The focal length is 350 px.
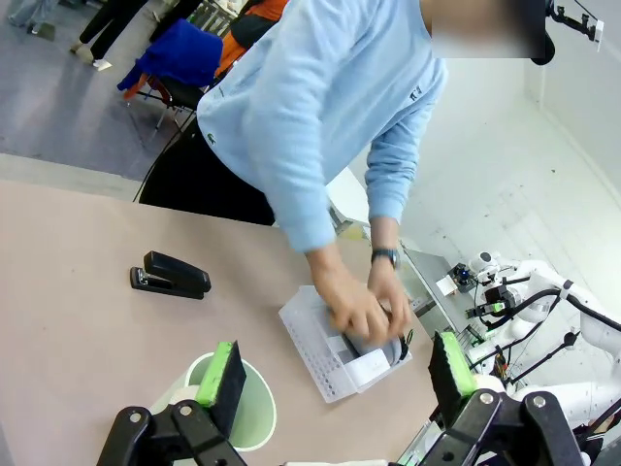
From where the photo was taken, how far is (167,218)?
1.914 ft

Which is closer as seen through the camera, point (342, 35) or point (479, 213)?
point (342, 35)

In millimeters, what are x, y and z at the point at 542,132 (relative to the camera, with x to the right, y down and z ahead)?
(2225, -1018, 2766)

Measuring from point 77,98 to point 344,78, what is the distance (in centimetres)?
199.4

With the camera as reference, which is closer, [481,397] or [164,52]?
[481,397]

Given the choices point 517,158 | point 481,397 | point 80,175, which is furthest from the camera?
point 517,158

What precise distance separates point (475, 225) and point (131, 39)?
3.765m

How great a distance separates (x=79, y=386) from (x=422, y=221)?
11.225 ft

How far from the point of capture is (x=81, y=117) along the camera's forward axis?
169.5 cm

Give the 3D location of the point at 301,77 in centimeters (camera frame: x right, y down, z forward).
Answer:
(-1.5, -23.5, 47.7)

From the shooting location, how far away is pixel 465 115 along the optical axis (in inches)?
113.40

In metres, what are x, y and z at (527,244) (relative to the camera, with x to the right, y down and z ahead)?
(1.954, 0.051, 2.775)

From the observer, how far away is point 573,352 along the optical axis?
7.825ft

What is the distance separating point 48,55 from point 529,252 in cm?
416.6

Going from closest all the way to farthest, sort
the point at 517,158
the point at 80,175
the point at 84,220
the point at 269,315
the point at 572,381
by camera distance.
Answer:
the point at 84,220
the point at 269,315
the point at 80,175
the point at 572,381
the point at 517,158

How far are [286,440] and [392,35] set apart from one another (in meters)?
0.695

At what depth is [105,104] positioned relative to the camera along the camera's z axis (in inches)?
76.09

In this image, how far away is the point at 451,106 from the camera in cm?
274.2

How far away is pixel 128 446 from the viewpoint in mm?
80

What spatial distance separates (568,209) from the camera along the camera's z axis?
2.570 metres

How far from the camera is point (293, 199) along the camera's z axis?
0.508m

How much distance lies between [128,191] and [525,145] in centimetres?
330.7

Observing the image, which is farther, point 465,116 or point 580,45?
point 465,116
